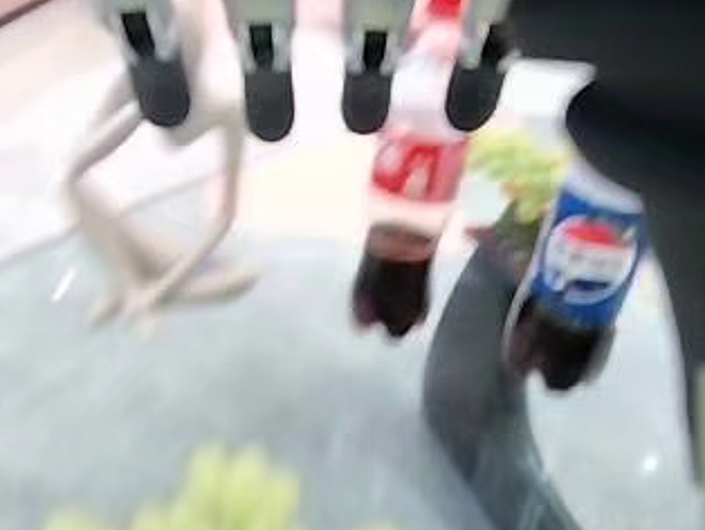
Q: Is the point at (560, 320) nearer than 90cm to the camera or not? Yes or no?
A: Yes
Q: Quick one: the point at (353, 308) or the point at (510, 506), which is farther out from the camera?
A: The point at (353, 308)
Q: What's the distance from my viewpoint to the point at (625, 12) (cm)?
A: 5.4cm
Q: At what distance from the camera does the point at (102, 234) appear (cm)?
A: 44.5cm
Q: From where this photo was taken, how far away is the point at (681, 342) (cm)?
A: 6.9cm
Q: How far apart, point to point, are the point at (510, 506) and the point at (681, 342) (cm)?
A: 33.5cm
Q: Please tell me the depth of the point at (409, 279) as seen from the camera. Answer in cm.
A: 45.5cm
